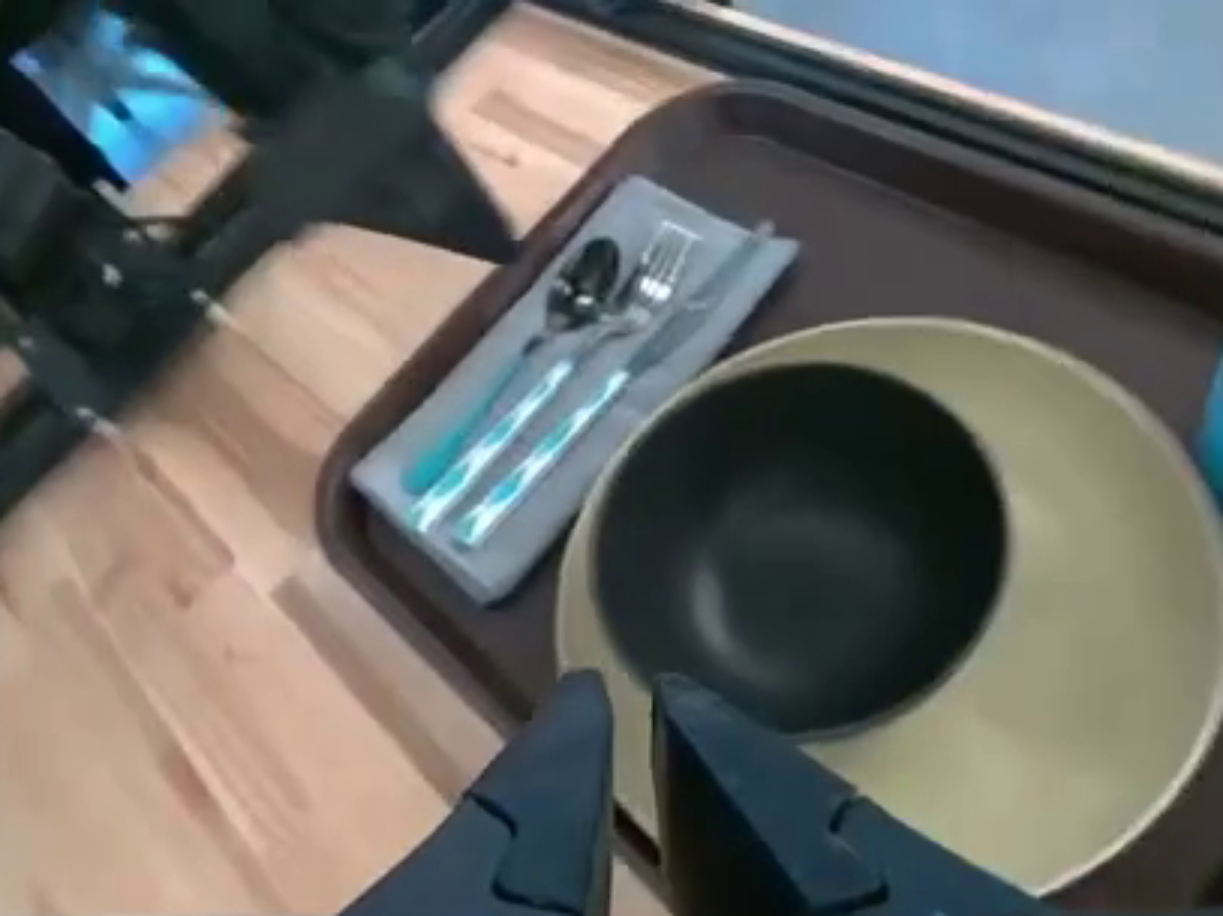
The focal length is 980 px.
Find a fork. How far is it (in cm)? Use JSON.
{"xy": [662, 259], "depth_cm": 52.2}
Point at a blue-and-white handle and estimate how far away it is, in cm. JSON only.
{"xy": [482, 521], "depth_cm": 49.1}
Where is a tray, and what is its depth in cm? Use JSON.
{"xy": [942, 229], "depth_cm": 47.7}
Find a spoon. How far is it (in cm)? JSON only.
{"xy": [587, 274], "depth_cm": 52.7}
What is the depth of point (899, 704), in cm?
32.8
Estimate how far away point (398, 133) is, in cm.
28.3
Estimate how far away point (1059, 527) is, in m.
0.388
